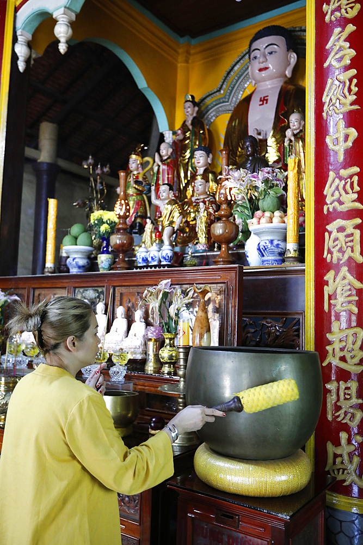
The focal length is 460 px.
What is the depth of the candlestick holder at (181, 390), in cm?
168.4
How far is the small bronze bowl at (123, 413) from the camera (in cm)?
163.0
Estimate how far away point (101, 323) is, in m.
2.438
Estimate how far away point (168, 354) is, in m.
2.039
